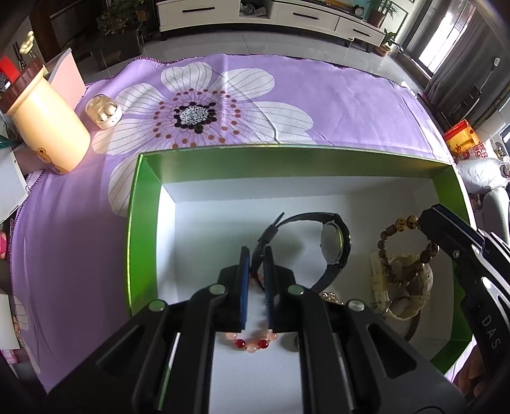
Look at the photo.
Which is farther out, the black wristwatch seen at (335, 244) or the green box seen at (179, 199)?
The green box
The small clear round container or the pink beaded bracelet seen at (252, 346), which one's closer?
The pink beaded bracelet
